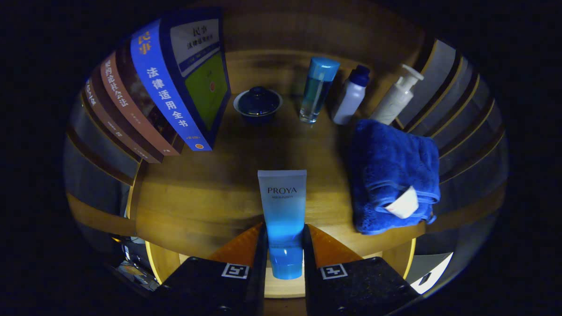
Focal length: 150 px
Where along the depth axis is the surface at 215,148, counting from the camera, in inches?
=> around 9.1 in
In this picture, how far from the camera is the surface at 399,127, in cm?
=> around 25.3 cm
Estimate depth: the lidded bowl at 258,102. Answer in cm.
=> around 21.7 cm
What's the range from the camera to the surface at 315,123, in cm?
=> around 27.0 cm
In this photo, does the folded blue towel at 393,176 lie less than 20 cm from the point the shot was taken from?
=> yes
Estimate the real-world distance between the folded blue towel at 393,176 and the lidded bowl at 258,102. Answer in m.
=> around 0.213 m
